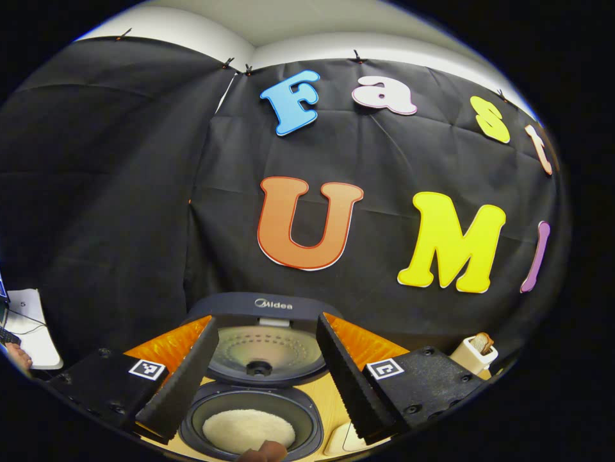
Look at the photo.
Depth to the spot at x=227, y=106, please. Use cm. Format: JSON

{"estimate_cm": 64.1}

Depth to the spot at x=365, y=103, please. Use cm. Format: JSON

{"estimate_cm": 51.4}

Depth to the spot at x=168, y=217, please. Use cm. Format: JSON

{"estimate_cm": 57.7}

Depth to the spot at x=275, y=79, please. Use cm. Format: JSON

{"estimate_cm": 60.7}

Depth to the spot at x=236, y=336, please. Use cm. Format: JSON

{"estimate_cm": 18.6}

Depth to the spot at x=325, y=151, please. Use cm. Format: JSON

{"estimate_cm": 56.9}

